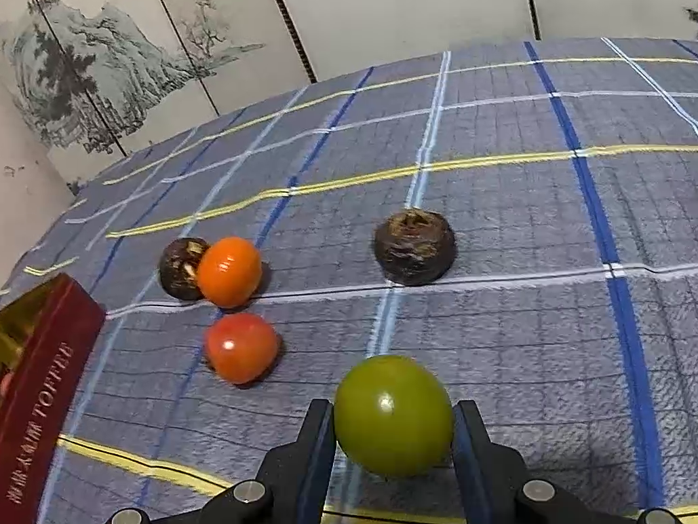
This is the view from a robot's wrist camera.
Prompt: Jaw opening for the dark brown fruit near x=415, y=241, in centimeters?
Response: 3.7

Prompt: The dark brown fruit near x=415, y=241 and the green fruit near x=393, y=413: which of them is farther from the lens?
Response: dark brown fruit

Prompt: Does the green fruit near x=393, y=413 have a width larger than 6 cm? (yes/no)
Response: no

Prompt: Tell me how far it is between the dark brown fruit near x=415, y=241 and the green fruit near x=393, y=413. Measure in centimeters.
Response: 9.9

